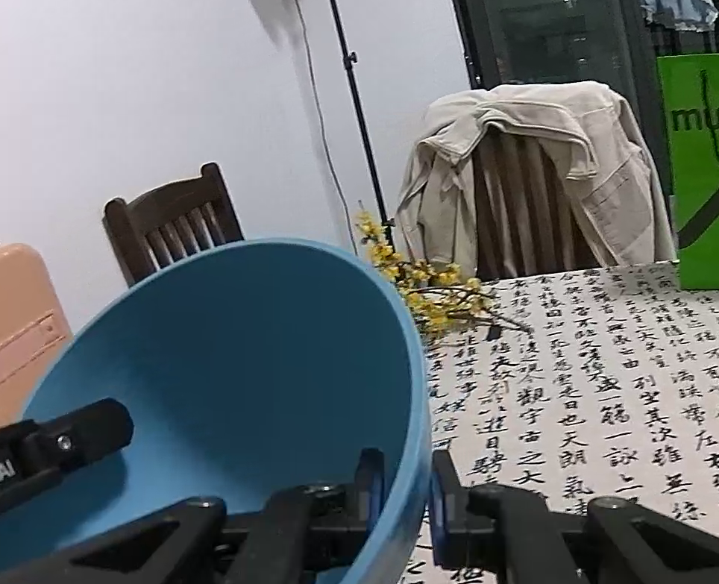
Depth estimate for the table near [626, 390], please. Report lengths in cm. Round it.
44 centimeters.
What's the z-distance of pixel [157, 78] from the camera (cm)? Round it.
120 centimeters.
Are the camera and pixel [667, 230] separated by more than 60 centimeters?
Yes.
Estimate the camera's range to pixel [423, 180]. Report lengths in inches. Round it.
53 inches.
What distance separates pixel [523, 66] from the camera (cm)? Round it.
195 centimeters.
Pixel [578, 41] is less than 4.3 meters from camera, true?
Yes.
